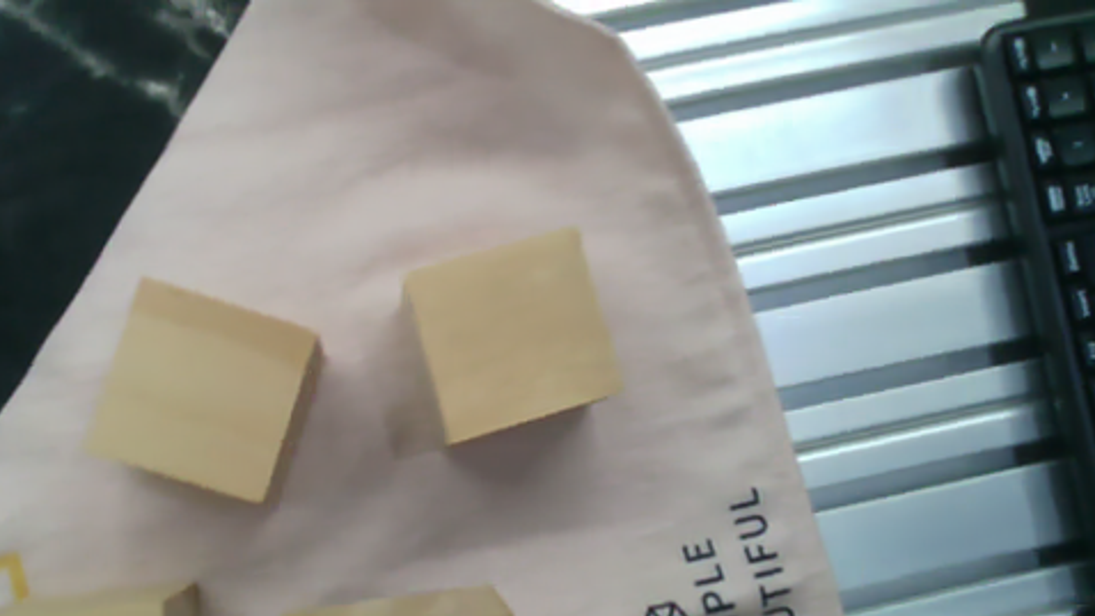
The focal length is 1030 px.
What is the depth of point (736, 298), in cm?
39.1
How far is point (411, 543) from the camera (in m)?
0.387
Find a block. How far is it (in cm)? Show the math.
Pixel: (507, 312)
Edge pixels: (428, 359), (600, 309)
Size in the image = sqrt((600 - 428)**2 + (359 - 309)**2) = 179 px
Real size ~ 5.9 cm
Distance from the camera = focal length * real size / size in the image = 1030 * 5.9 / 179 = 33.9 cm
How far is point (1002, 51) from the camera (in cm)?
39.5
